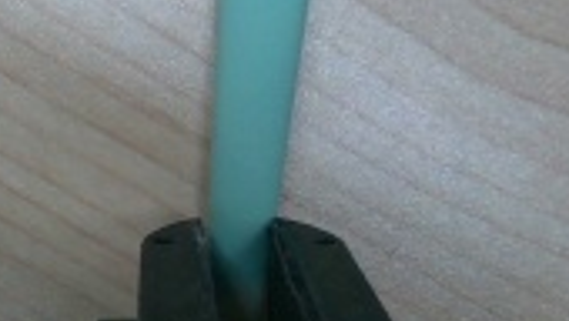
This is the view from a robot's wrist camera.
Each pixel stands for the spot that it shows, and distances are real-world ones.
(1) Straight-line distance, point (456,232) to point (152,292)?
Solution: 57 mm
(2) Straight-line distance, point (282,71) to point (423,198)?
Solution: 36 mm
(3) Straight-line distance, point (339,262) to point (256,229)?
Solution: 13 mm
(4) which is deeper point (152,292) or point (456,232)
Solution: Point (456,232)
